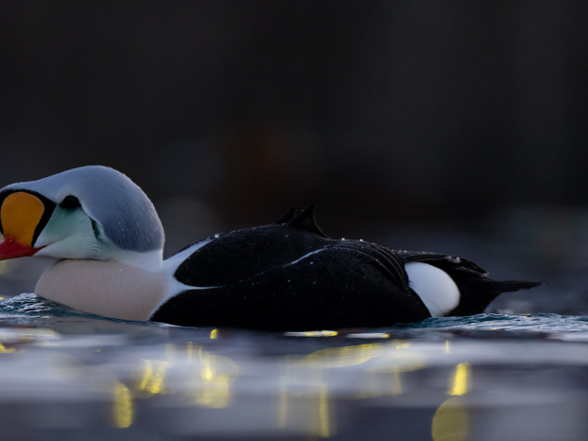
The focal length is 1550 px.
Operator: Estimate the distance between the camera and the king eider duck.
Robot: 1.31 metres
